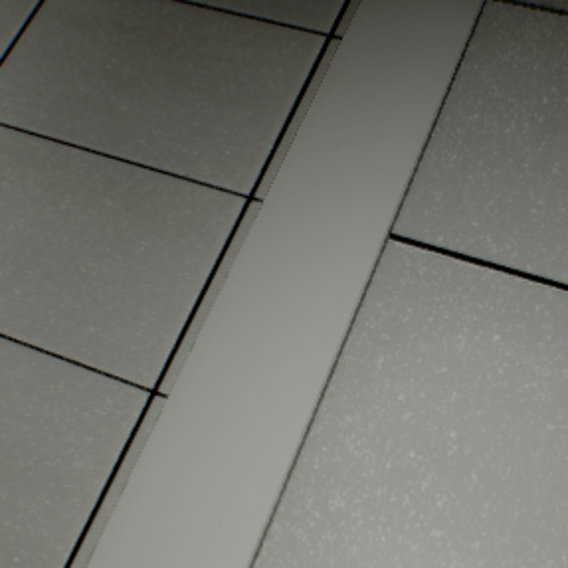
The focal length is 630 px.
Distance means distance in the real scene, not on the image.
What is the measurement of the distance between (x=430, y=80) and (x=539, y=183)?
1.20ft

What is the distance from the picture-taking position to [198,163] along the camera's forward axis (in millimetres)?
1603

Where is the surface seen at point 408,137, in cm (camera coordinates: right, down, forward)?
(29, -33, 145)

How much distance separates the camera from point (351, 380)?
1.29 m

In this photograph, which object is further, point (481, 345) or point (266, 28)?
point (266, 28)

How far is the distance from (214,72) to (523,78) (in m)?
0.77

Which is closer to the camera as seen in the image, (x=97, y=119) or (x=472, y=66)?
(x=472, y=66)

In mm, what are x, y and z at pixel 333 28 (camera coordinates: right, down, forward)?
(142, -640, 1669)

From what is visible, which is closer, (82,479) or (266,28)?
(82,479)

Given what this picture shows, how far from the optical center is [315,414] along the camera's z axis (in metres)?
1.28

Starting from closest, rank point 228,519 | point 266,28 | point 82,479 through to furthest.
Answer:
point 228,519
point 82,479
point 266,28

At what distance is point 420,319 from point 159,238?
0.63 m

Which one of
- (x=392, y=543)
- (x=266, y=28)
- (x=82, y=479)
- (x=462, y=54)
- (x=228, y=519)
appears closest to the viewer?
(x=392, y=543)

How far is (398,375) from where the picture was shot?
1.27m

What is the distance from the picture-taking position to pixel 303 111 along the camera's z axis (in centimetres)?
159

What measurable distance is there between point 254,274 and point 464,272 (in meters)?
0.45

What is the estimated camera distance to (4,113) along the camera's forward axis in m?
1.82

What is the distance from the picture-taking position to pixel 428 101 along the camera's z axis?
4.86ft

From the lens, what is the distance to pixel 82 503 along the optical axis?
4.38ft

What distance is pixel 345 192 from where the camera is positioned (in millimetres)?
1439

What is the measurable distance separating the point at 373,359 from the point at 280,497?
13.0 inches

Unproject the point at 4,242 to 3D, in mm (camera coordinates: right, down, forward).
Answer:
(-627, -87, 1650)

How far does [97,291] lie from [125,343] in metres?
0.15
